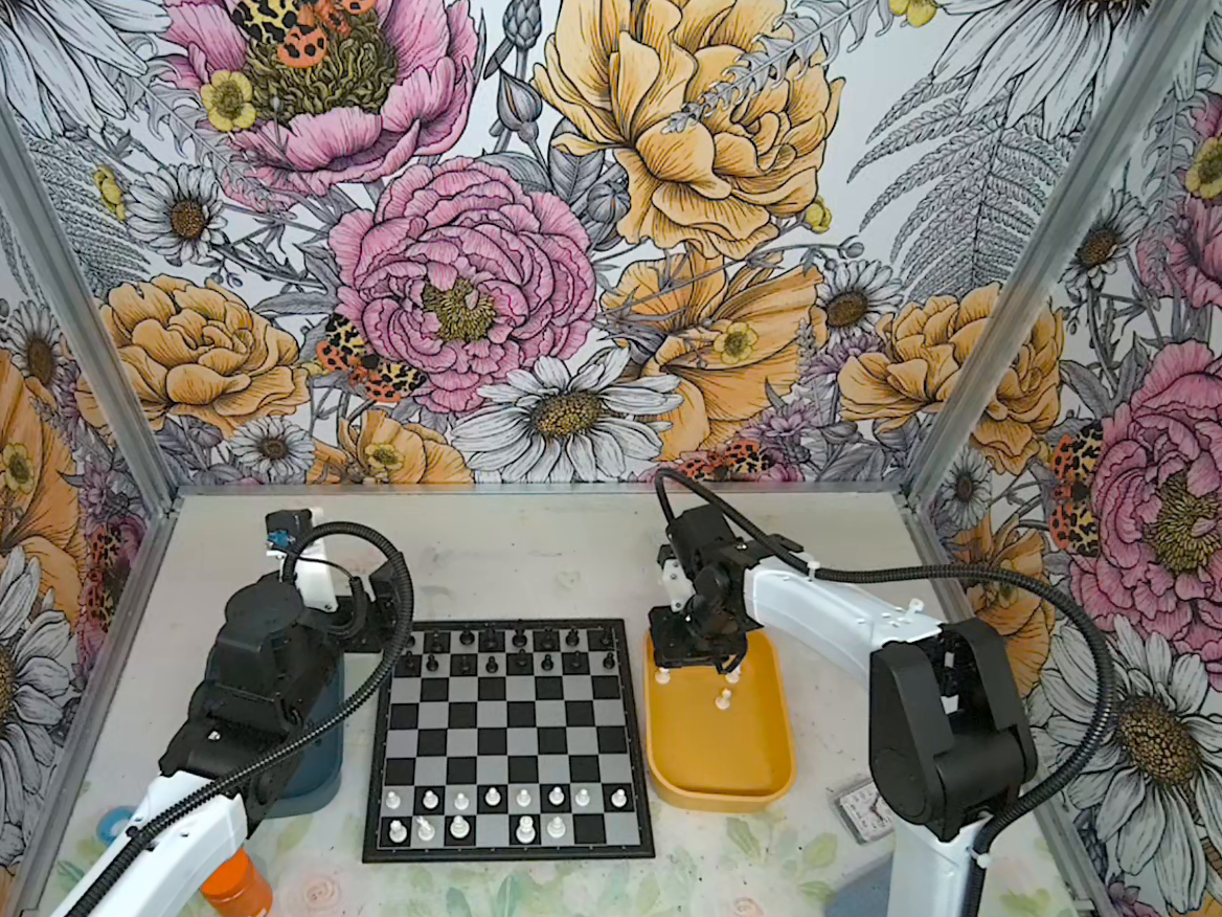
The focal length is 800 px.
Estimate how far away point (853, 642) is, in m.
0.60
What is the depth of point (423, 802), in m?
0.89
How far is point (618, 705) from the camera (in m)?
0.98
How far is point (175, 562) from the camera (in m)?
1.16
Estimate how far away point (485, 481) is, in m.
1.28
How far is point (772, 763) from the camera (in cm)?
94.1
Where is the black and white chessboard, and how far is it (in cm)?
(528, 746), 93.9 cm
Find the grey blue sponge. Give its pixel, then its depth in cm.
(858, 909), 83.4 cm
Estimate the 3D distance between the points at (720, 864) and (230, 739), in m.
0.56
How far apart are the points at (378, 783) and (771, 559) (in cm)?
50.0
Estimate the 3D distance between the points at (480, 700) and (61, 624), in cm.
54.2
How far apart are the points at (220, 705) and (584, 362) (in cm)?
71.1
